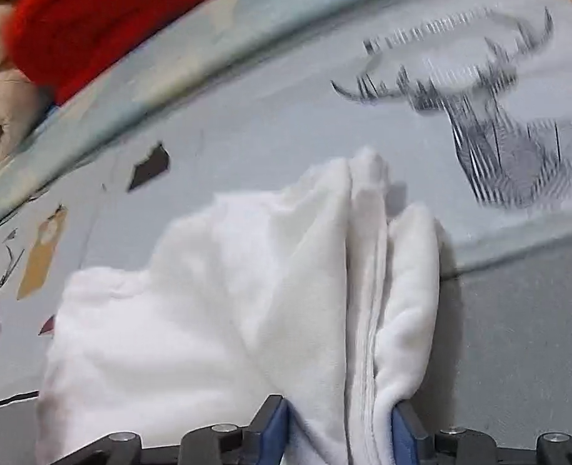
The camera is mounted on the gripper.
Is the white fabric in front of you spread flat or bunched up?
It is bunched up into folds near your gripper.
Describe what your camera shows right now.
A soft white cloth lies bunched on a pale grey sheet printed with a deer's head and other small designs. Your dark gripper, with its two blue fingertips, is at the bottom edge around part of the cloth. Something red is in the upper left corner.
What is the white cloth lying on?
A grey printed sheet
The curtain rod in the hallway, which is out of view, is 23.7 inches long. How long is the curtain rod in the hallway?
23.7 inches
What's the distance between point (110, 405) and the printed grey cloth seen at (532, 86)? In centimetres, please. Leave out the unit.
32.6
